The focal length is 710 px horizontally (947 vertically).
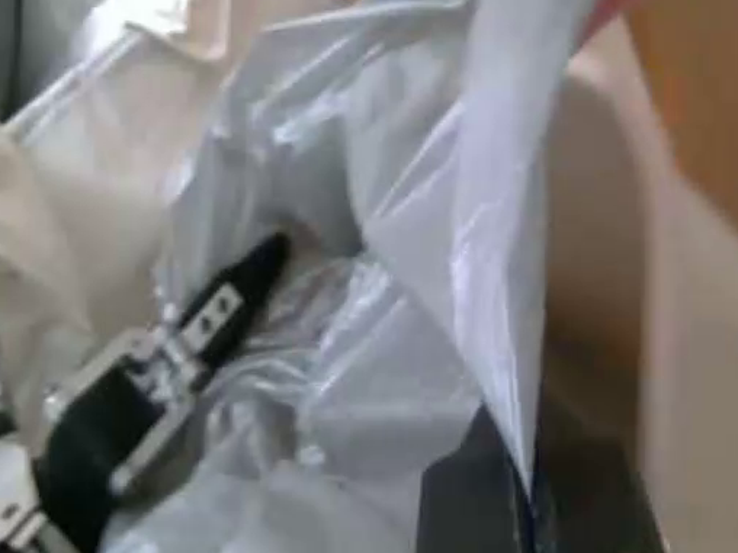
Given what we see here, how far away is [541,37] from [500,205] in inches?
0.86

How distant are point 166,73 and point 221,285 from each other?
37.7cm

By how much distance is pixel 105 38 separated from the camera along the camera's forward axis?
65.1 centimetres

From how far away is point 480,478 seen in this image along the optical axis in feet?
0.369

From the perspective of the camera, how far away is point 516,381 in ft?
0.366

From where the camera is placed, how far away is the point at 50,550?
26.6cm

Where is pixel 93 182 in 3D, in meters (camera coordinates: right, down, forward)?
(-0.210, -0.054, 0.588)

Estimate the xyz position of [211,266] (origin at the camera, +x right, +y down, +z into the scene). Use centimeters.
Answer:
(-6.3, -0.3, 30.2)

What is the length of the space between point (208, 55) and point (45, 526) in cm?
43.2

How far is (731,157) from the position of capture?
12.91 inches

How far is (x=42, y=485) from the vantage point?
27.0cm

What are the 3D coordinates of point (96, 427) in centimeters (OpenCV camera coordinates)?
(-9.6, 4.1, 26.7)

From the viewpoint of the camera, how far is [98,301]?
22.33 inches

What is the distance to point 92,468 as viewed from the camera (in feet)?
0.866

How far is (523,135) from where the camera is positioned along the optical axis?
113 millimetres

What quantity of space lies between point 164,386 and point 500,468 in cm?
19.5
